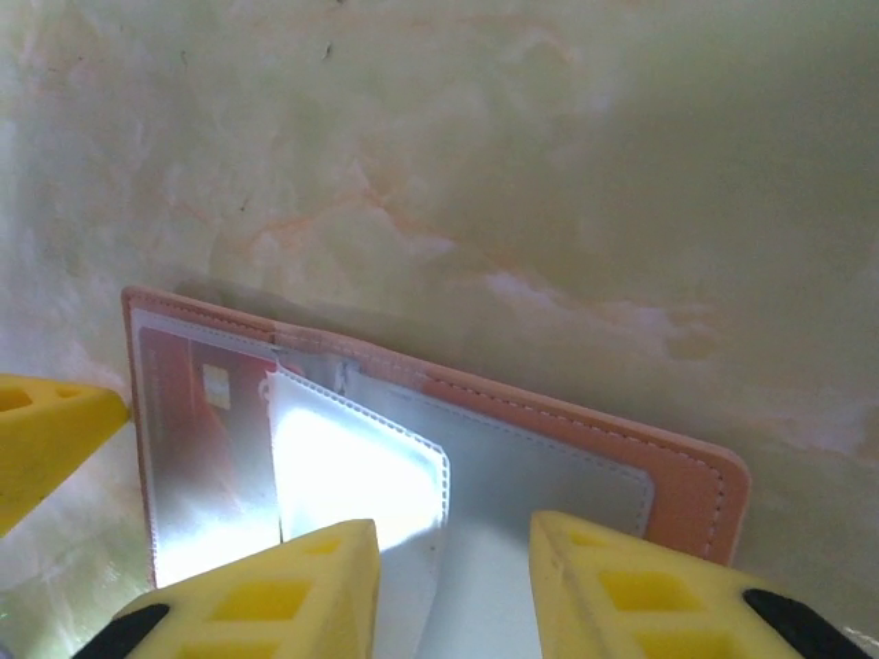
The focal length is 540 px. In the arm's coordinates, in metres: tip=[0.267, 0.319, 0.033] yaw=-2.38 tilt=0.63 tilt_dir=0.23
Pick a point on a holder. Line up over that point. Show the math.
Holder: pixel (577, 419)
Spot straight below the gripper: (490, 508)
Gap right in the image ≈ 0.017 m
Gap up in the image ≈ 0.021 m
Image right, in the arm's axes = (cos(yaw), sin(yaw)) = (cos(-2.38), sin(-2.38)) = (-0.724, -0.690)
Image up, in the arm's axes = (-sin(yaw), cos(yaw)) = (0.690, -0.724)
Move = gap right · image right + gap up · image up = 0.017 · (-0.724, -0.690) + 0.021 · (0.690, -0.724) = (0.002, -0.027) m
Target = tip + move = (0.267, 0.319) + (0.002, -0.027) = (0.269, 0.292) m
Distance to move = √(0.002² + (-0.027)²) = 0.027 m
Lined up already (within 0.02 m)? 0.027 ≥ 0.02, so no
